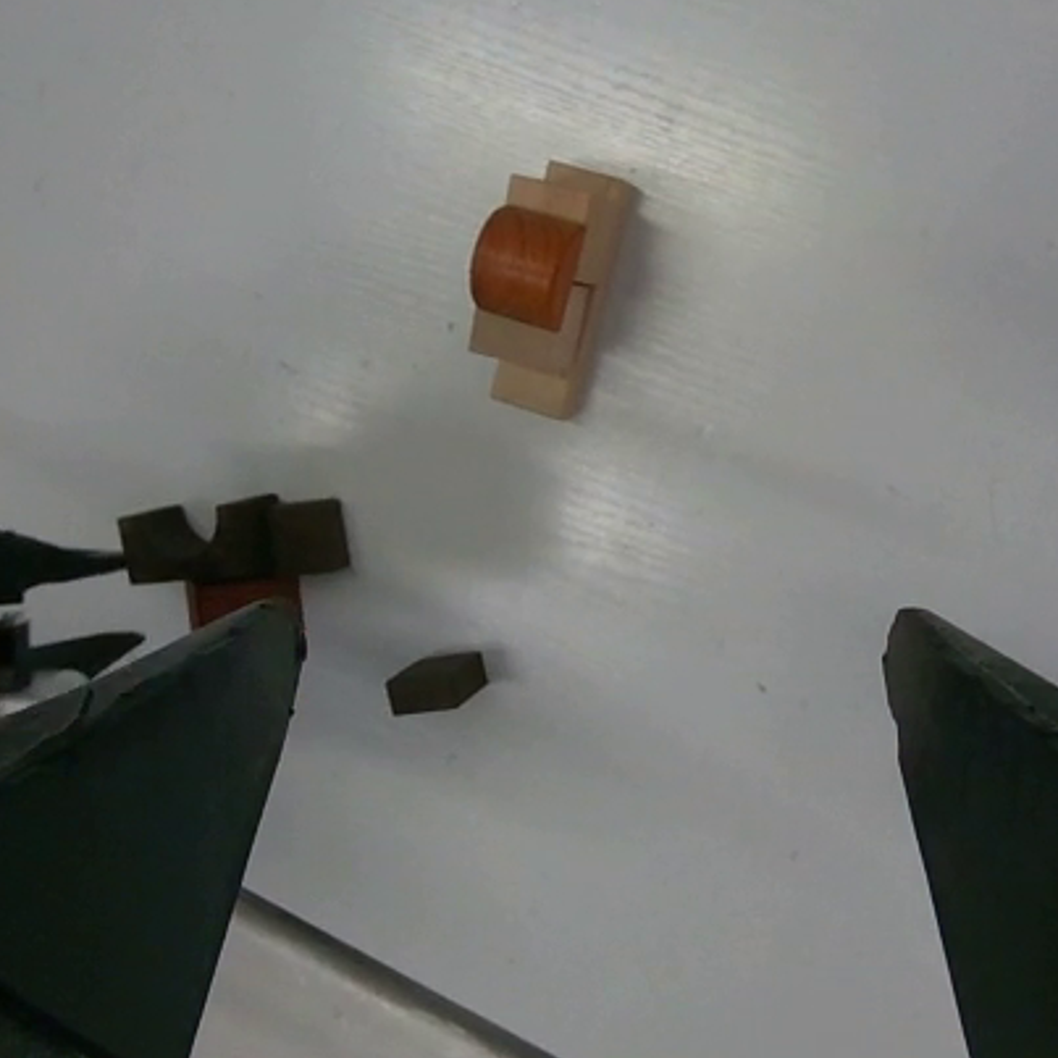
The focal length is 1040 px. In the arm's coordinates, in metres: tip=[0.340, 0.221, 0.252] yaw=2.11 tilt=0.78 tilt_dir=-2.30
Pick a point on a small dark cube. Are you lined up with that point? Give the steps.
Small dark cube: at (431, 686)
Where the gripper would land, going straight down: (804, 459)
Error right in the picture: about -0.138 m
Error up in the picture: about -0.089 m
Picture right, in the arm's axes = (cos(yaw), sin(yaw)) = (cos(2.11), sin(2.11)) = (-0.513, 0.858)
Picture up, in the arm's axes = (-sin(yaw), cos(yaw)) = (-0.858, -0.513)
Move = error right * picture right + error up * picture up = -0.138 * (-0.513, 0.858) + (-0.089) * (-0.858, -0.513) = (0.147, -0.073) m
Goal = tip + move = (0.340, 0.221) + (0.147, -0.073) = (0.487, 0.148) m
Distance to move = sqrt(0.147^2 + (-0.073)^2) = 0.164 m
Lined up (within 0.02 m)? 0.164 >= 0.02, so no
